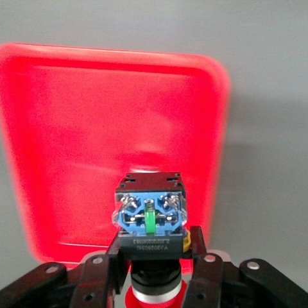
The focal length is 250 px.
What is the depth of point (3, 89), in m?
0.293
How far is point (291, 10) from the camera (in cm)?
27.6
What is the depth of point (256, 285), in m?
0.098
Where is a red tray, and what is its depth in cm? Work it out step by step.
Pixel: (65, 128)
Edge pixels: (5, 152), (219, 166)
Size in pixels = √((219 − 5)² + (166 − 152)²) = 214 px
Real size ≈ 29.9 cm
Distance = focal length × real size ÷ size in pixels = 250 × 29.9 ÷ 214 = 34.9 cm
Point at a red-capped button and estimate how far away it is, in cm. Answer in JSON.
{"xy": [150, 219], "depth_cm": 12.2}
